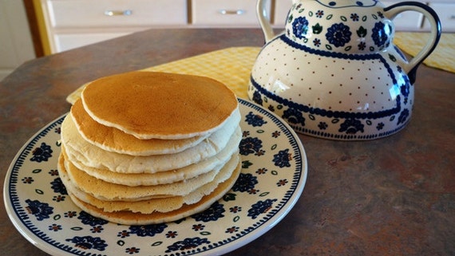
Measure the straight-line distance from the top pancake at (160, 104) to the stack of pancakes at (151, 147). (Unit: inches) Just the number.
1.9

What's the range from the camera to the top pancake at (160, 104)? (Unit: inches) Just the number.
20.3

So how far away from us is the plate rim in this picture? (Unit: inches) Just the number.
17.8

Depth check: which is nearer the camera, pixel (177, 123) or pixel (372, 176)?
pixel (177, 123)

